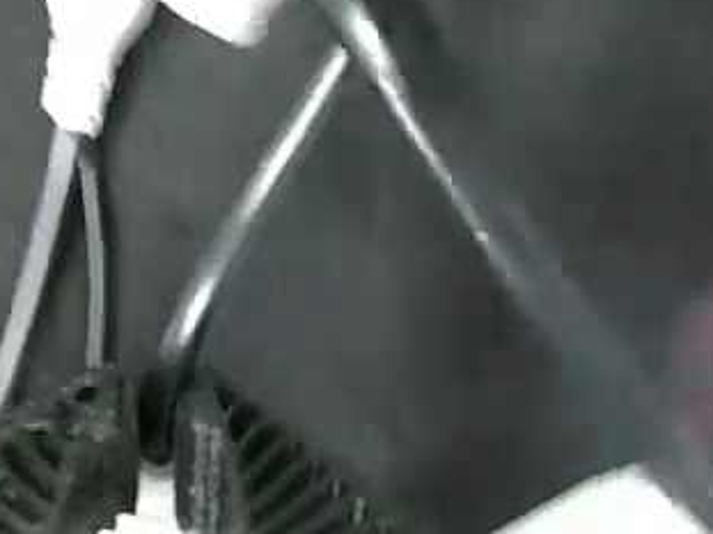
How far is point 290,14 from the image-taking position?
209 millimetres

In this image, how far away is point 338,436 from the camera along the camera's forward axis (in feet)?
0.731

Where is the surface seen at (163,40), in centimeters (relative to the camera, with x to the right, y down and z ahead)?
(-3.9, -4.7, 21.0)

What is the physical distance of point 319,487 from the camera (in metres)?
0.111

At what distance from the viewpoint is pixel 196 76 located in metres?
0.211

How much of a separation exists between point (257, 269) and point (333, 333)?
0.068 feet

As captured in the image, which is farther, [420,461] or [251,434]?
[420,461]

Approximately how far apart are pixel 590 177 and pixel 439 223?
3.0 centimetres

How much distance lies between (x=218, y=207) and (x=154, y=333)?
0.031 meters

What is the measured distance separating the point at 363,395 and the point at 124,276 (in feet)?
0.185

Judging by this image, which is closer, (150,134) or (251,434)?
(251,434)

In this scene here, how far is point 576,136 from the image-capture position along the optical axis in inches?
8.37

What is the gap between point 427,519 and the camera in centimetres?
22.6

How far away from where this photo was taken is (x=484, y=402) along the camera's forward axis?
0.221 metres

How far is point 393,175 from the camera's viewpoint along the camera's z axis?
214 mm

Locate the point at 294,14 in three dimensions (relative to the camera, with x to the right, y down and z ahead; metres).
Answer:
(-0.012, -0.051, 0.209)

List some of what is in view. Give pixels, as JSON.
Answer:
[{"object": "thin black cord", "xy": [234, 241]}]
